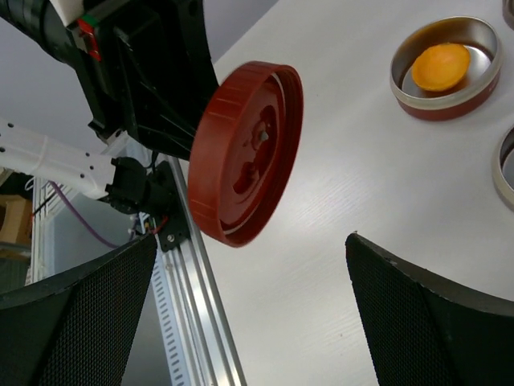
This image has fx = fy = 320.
1. Using camera axes x right, y down, z forward, what displacement in centimeters would take the gripper's fingertips to the red lid?
(-0.2, -5.3, 3.2)
